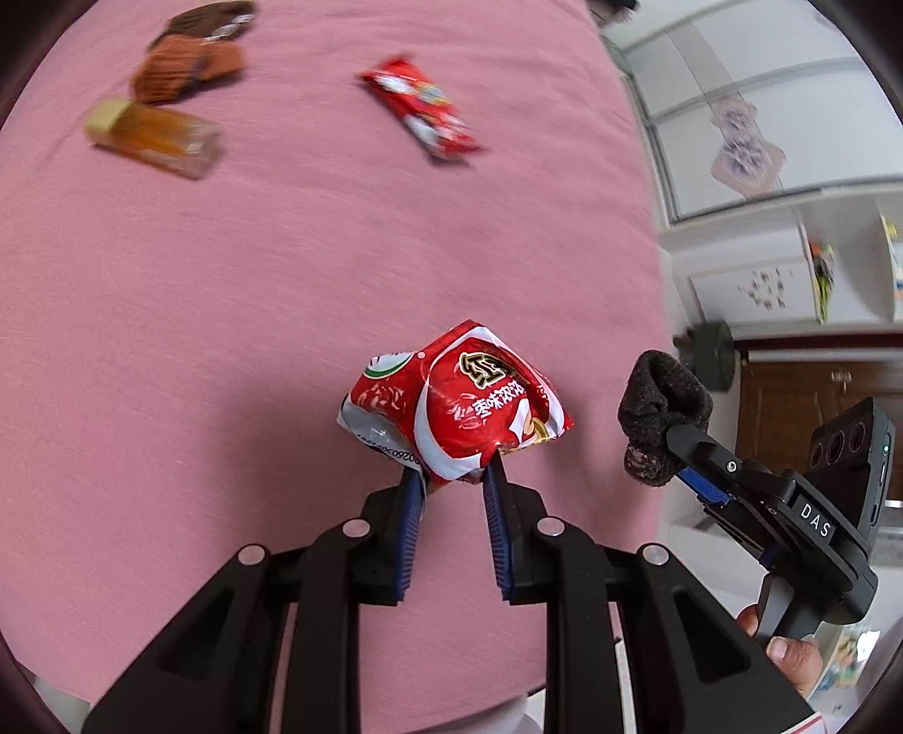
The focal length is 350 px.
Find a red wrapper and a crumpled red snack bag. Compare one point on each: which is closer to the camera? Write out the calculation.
Red wrapper: pixel (424, 108), depth: about 17.9 cm
Crumpled red snack bag: pixel (456, 406), depth: about 10.7 cm
Depths: 10.7 < 17.9
Closer: crumpled red snack bag
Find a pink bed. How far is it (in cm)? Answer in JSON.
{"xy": [226, 310], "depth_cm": 14.9}
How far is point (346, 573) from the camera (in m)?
0.065
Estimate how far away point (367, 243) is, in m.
0.185
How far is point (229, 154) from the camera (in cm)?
14.1
